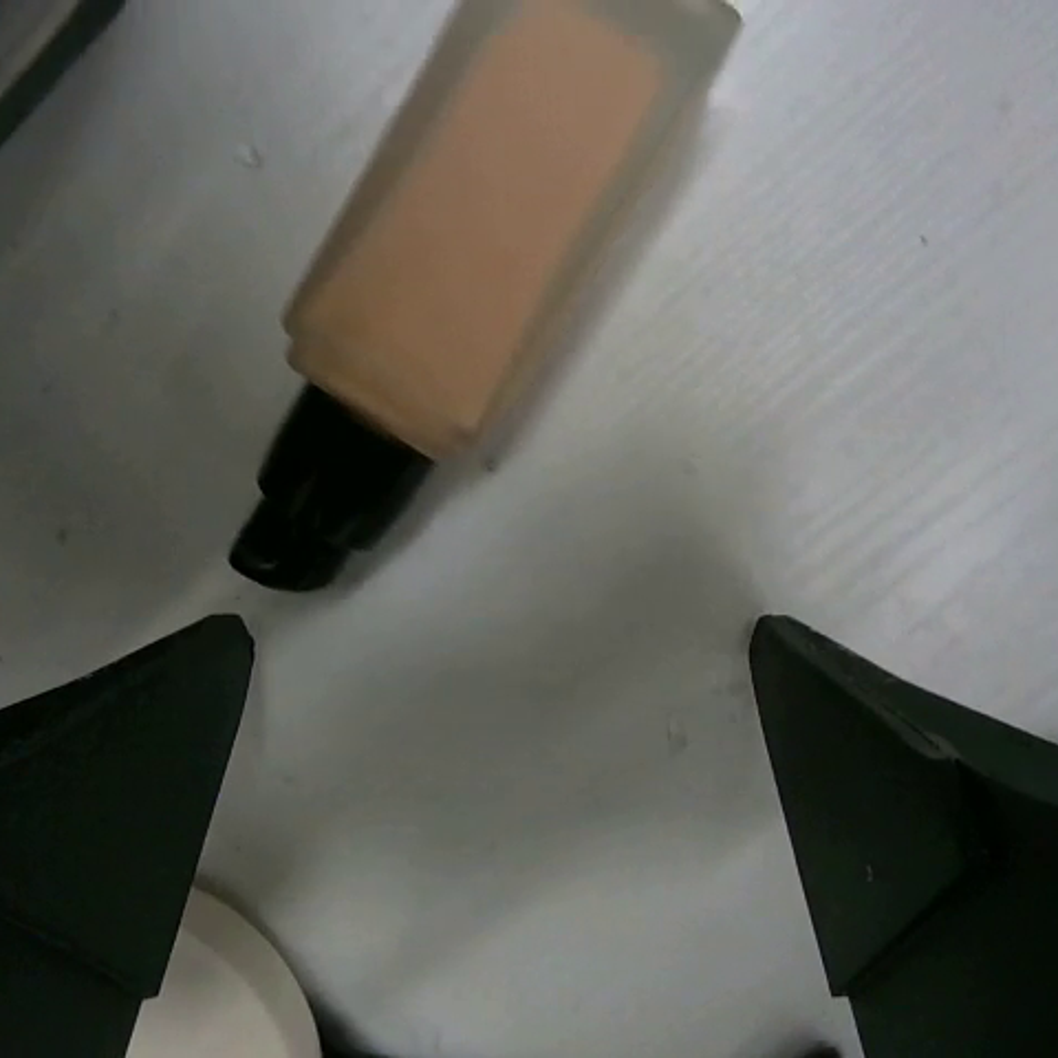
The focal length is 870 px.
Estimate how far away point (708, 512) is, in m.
0.151
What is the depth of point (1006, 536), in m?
0.149
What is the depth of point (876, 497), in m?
0.148
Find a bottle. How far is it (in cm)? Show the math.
Location: (536, 120)
Edge pixels: (347, 203), (553, 331)
Size in pixels = √((553 − 347)² + (331 − 203)²) = 243 px
Actual size ≈ 3.2 cm
Depth = focal length × actual size ÷ size in pixels = 870 × 3.2 ÷ 243 = 11.5 cm
